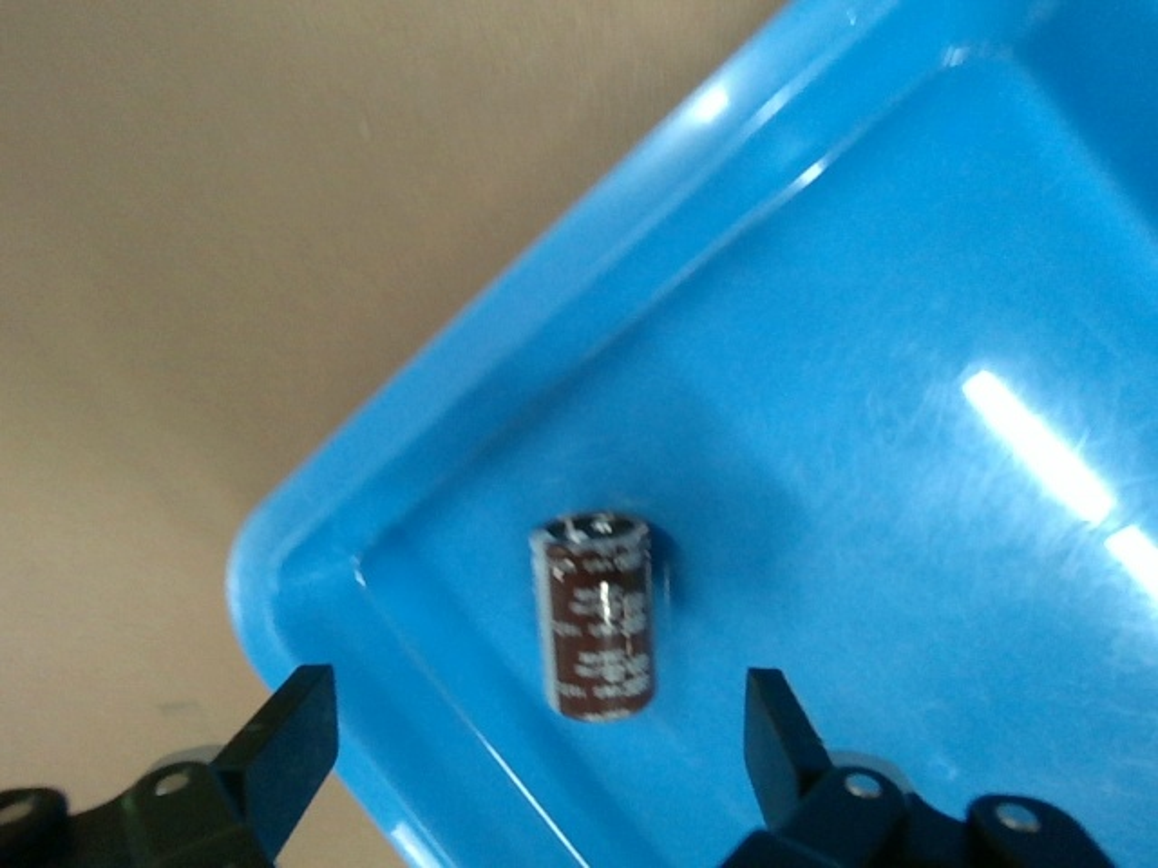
To place the blue tray at 838,335 at the dark electrolytic capacitor, which direction across the image would it travel, left or right?
[1] right [2] left
[2] left
Can you confirm whether the dark electrolytic capacitor is wider than 6 centimeters?
[1] Yes [2] No
[2] No
Compared to the blue tray at 838,335, which way vertically is the dark electrolytic capacitor in the image, down or up?
[1] down [2] up
[1] down
